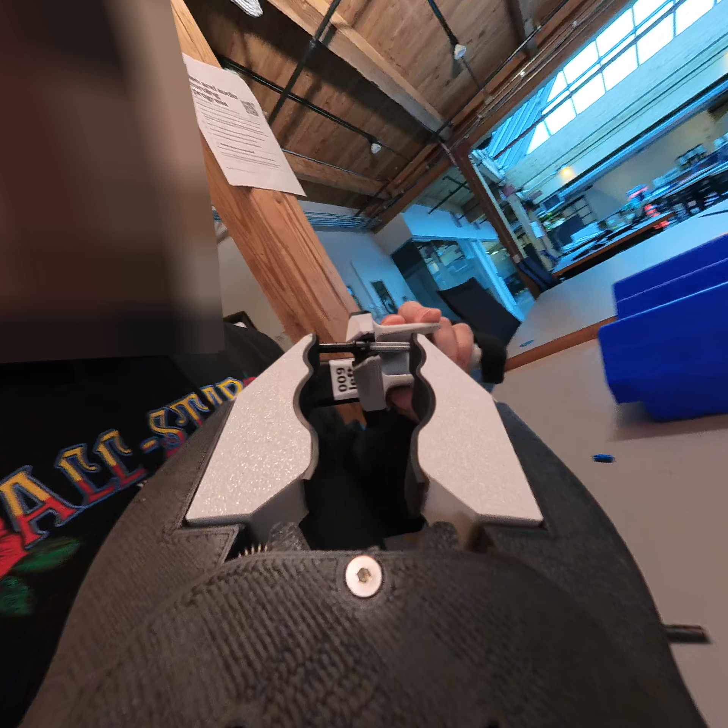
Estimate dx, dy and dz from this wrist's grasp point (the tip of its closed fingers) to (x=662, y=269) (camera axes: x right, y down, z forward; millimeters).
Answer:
(358, -100, 214)

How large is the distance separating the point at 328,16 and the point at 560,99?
4.46m

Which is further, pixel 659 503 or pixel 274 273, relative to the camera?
pixel 274 273

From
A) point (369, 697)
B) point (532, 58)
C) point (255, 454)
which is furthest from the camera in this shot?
point (532, 58)

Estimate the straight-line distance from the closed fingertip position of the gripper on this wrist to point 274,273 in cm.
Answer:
81.4

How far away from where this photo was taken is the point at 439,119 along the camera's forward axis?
4008 millimetres

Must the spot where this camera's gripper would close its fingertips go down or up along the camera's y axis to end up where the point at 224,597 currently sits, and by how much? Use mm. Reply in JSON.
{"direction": "down", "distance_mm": 50}

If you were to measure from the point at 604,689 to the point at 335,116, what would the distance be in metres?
4.29

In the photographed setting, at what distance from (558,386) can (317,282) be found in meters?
0.66

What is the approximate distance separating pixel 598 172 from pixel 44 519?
23.144 feet

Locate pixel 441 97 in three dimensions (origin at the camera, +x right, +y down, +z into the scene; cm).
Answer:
(101.0, -349.2, 399.9)

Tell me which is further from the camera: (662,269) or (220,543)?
(662,269)

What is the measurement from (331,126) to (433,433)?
4444 mm

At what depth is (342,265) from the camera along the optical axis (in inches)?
176.57

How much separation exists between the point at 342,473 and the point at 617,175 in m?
6.85

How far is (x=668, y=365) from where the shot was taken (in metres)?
0.25

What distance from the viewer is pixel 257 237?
2.874 feet

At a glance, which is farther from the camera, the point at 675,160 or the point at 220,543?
the point at 675,160

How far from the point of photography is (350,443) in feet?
1.32

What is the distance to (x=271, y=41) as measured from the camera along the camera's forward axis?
94.17 inches

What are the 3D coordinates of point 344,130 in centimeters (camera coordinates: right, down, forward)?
(-23.2, -283.3, 370.2)

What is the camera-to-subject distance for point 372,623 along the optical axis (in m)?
0.04

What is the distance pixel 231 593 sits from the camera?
47 mm

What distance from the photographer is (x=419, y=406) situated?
107 millimetres

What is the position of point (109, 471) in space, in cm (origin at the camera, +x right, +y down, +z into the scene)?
(-16.7, 7.0, 20.0)

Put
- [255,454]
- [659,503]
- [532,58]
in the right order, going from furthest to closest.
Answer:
1. [532,58]
2. [659,503]
3. [255,454]

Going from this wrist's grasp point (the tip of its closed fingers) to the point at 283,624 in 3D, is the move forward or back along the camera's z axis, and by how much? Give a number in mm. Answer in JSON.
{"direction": "back", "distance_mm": 108}
